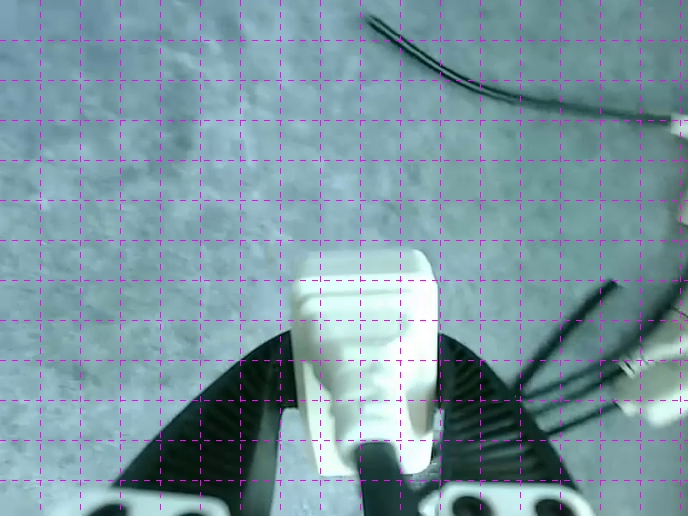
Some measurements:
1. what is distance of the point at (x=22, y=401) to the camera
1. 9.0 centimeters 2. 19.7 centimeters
2. 19.7 centimeters
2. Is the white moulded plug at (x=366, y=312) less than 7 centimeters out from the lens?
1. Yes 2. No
2. No
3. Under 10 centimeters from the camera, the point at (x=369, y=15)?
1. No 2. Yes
1. No
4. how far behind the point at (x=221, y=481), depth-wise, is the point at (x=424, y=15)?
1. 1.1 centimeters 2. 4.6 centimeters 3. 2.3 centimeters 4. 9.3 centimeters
4. 9.3 centimeters
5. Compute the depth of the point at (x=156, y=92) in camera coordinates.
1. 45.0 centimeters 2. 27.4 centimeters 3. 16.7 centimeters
3. 16.7 centimeters
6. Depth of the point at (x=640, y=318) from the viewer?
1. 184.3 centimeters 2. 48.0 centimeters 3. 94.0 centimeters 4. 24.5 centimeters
4. 24.5 centimeters
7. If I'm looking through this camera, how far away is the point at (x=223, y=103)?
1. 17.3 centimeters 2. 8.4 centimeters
1. 17.3 centimeters
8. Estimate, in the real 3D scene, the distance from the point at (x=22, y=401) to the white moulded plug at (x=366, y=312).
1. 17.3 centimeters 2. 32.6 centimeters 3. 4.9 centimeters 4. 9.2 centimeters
1. 17.3 centimeters
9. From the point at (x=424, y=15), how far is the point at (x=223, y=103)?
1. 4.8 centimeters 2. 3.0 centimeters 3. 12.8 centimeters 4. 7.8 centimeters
4. 7.8 centimeters
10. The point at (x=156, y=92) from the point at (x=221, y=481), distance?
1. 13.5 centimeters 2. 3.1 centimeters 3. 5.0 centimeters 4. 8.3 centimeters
1. 13.5 centimeters
